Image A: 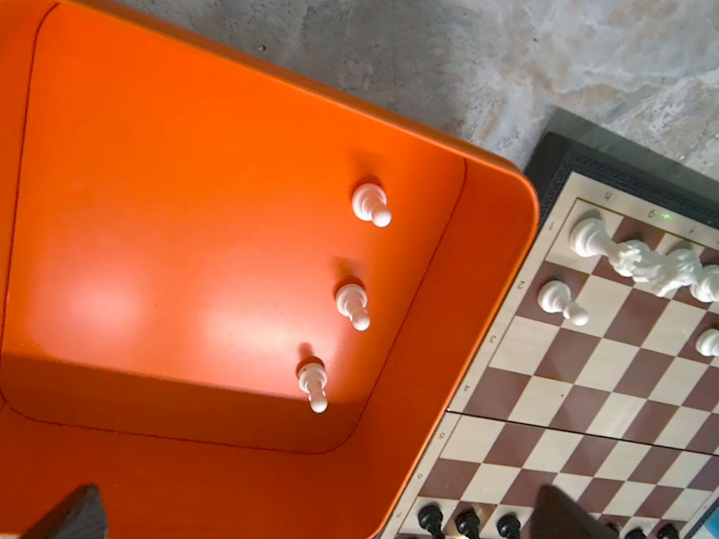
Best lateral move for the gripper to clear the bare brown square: left.
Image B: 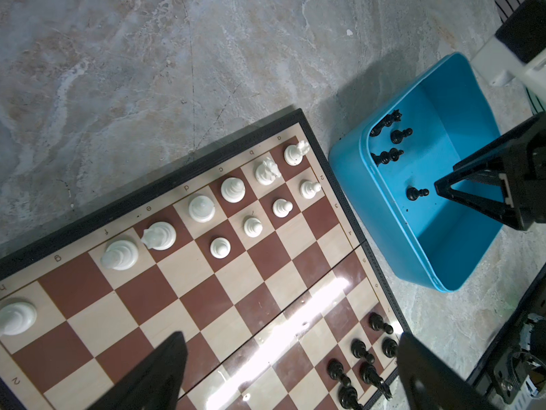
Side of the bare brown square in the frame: left.
